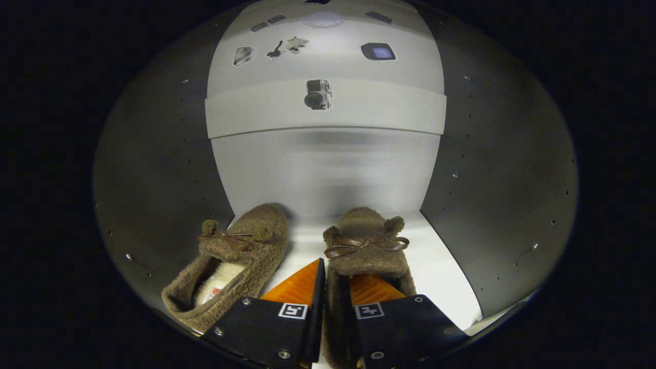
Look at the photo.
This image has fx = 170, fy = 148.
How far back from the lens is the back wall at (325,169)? About 22.0 centimetres.
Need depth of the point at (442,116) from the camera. I'd estimate 18.0 centimetres.
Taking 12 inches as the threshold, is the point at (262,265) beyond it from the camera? No.
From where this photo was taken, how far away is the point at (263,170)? Approximately 21.7 centimetres.
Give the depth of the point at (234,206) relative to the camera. It's 24.9 centimetres away.
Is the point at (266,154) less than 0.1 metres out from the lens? No.
